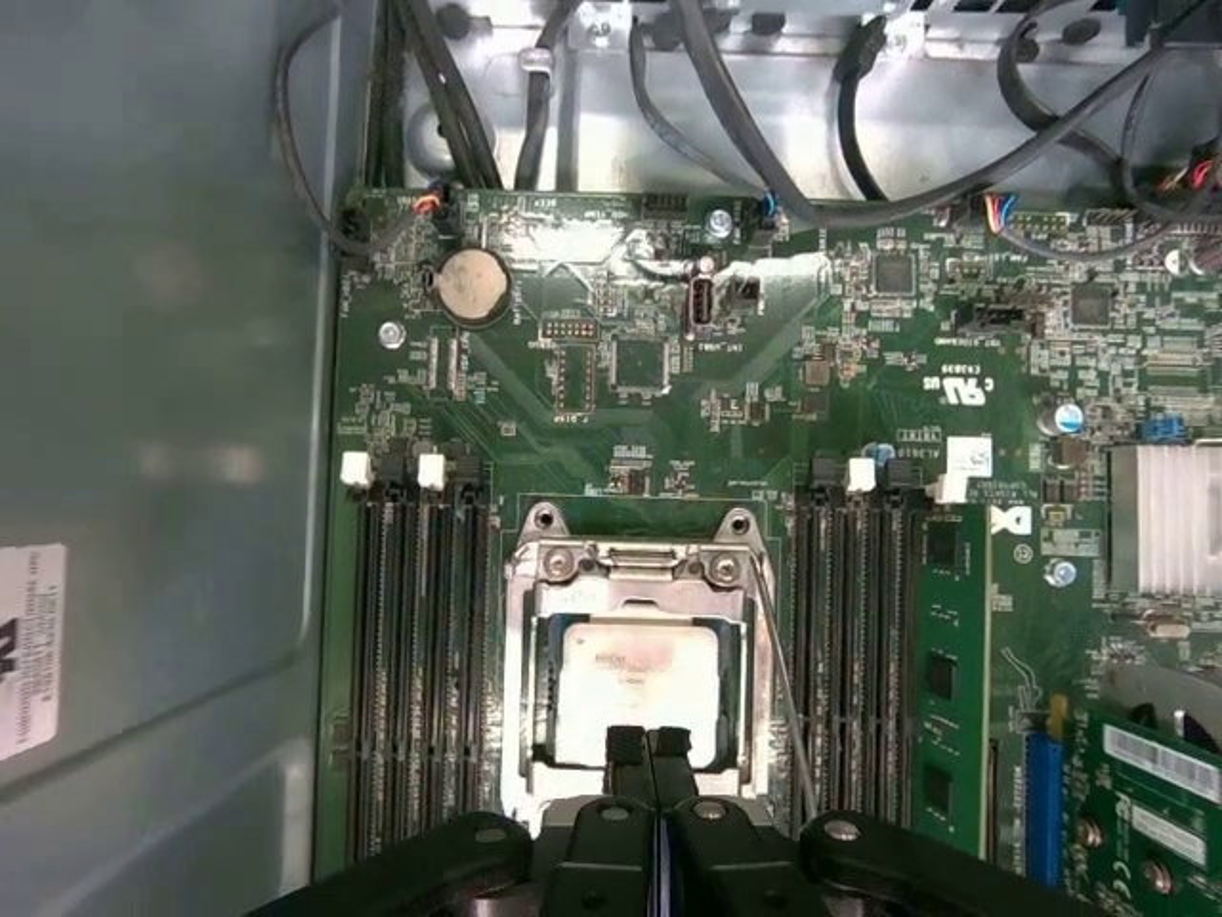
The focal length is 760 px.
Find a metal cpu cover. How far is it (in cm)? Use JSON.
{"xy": [625, 631], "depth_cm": 20.8}
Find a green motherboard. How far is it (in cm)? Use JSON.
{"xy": [909, 400], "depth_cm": 21.9}
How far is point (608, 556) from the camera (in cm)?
21.1
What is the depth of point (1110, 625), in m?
0.21
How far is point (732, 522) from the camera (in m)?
0.22
